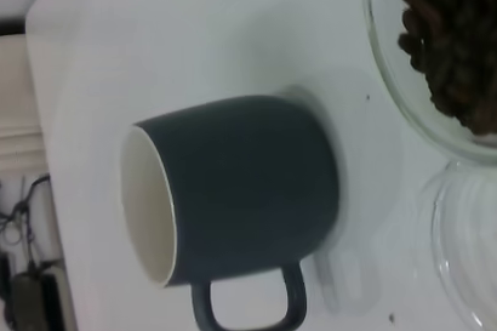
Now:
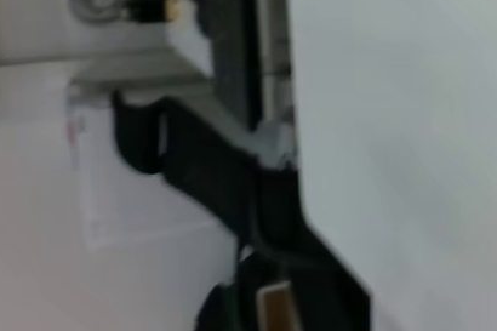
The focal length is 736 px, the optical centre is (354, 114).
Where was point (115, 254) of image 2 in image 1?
out of view
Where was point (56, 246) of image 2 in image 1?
out of view
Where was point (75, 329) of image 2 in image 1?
out of view
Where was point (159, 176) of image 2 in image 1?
out of view
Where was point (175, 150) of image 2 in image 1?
out of view
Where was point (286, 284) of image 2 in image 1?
out of view
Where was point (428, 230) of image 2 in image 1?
out of view
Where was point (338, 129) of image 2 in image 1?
out of view
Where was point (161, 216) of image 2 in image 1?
out of view
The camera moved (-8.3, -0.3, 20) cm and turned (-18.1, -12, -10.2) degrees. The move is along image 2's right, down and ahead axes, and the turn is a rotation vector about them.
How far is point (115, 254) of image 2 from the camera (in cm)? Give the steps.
Same point in image 1: out of view, so can't triangulate
Estimated depth ≈ 288.1 cm
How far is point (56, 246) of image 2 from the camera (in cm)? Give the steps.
Same point in image 1: out of view, so can't triangulate
Estimated depth ≈ 280.6 cm
